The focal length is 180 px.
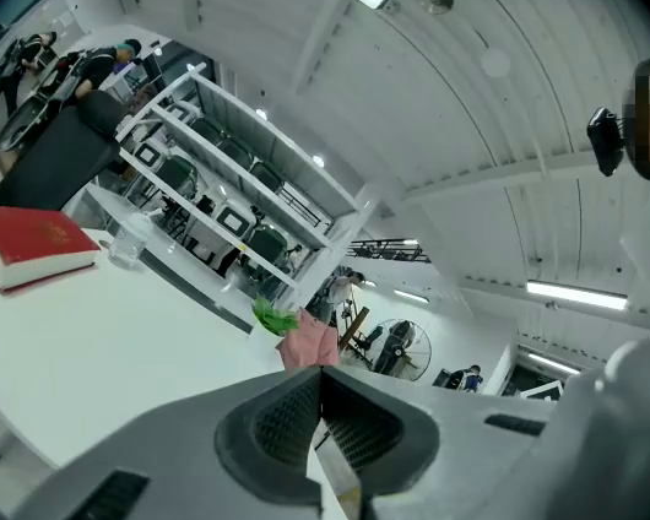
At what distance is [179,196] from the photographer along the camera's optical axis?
1.019m

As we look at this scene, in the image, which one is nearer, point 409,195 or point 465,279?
point 409,195

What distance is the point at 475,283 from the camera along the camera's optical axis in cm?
276.4

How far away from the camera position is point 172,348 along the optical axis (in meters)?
0.283

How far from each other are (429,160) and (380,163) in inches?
24.59

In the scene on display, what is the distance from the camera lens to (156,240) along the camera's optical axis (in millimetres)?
1133

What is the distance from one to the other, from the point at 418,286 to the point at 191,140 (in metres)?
5.240

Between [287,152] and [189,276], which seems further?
[287,152]

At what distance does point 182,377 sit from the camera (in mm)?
243

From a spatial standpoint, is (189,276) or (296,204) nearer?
(189,276)

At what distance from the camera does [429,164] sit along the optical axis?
1.805 meters

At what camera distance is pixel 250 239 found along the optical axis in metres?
1.342

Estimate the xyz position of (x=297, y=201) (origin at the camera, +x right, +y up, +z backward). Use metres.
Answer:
(-1.051, 2.267, -6.994)

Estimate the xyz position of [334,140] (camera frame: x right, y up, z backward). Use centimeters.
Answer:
(11.7, 142.8, -202.4)

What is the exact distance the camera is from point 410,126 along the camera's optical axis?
1.571 meters

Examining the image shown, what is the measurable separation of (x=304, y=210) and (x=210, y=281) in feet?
20.068

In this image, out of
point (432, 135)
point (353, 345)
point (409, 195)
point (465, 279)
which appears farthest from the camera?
point (353, 345)

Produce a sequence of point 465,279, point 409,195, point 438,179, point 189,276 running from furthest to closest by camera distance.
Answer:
point 465,279
point 409,195
point 438,179
point 189,276

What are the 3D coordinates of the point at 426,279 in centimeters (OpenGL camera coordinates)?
(248.4, -43.6, -422.9)

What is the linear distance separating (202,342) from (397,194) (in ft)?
8.282

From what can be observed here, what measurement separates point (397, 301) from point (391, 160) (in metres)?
4.120

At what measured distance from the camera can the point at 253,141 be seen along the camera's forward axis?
5.050ft

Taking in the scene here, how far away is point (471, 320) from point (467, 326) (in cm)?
16.1
